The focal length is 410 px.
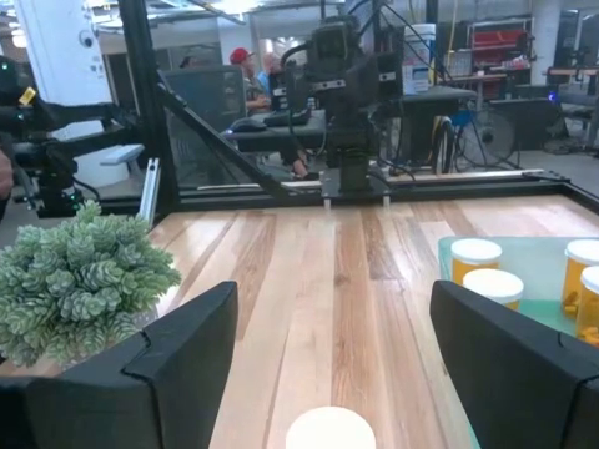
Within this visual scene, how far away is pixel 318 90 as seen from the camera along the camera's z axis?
22.18 inches

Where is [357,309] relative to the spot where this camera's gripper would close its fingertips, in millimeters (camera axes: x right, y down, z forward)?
(52, 72, 324)

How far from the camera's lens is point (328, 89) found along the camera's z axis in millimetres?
561

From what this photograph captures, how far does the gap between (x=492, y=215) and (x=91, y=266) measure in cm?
58.6

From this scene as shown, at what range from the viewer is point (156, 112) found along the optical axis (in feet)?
2.37

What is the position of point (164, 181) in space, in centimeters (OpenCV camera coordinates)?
(-25.7, -8.1, 76.4)

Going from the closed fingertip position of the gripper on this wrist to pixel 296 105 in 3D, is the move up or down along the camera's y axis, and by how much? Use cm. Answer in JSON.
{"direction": "up", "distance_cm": 18.6}

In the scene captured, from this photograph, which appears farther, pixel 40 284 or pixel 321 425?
pixel 40 284

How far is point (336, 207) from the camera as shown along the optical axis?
0.74 metres

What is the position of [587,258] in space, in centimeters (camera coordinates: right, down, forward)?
(25.9, 3.1, 36.4)

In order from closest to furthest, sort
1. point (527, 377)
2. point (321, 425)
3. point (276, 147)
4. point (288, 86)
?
point (527, 377) < point (321, 425) < point (288, 86) < point (276, 147)

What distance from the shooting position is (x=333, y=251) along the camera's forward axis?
0.57 m

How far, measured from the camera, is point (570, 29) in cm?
352.3

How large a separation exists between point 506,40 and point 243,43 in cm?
226.9

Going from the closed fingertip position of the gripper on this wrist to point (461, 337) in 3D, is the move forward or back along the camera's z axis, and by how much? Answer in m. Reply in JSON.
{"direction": "back", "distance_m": 0.020}

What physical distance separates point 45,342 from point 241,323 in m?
0.18

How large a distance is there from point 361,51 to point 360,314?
35.9 cm

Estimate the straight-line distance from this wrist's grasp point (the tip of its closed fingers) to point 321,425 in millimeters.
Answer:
137

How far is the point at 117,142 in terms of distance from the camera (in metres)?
0.93

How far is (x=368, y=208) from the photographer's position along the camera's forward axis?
728mm

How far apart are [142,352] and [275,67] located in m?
0.57

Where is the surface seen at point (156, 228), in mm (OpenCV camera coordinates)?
(-254, 8, 716)

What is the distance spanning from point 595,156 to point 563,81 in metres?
0.73

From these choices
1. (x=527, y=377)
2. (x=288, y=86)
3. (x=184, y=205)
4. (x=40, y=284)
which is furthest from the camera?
(x=184, y=205)

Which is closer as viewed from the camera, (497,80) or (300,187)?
(300,187)

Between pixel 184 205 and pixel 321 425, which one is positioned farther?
pixel 184 205

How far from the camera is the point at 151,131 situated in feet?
2.40
